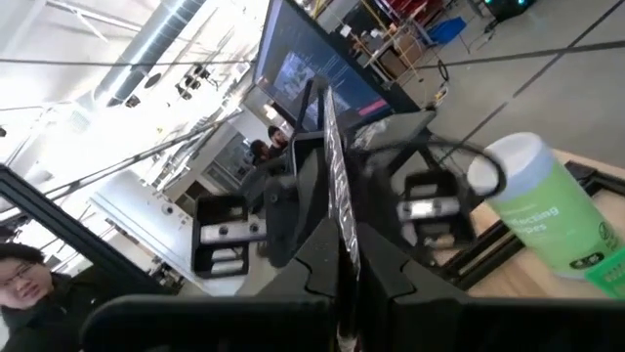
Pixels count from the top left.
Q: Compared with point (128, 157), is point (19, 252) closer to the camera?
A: Yes.
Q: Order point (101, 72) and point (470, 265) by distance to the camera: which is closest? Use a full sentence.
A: Looking at point (101, 72) and point (470, 265), the camera sits closer to point (470, 265).
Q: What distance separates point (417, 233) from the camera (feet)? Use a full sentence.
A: Point (417, 233) sits 0.7 ft from the camera.
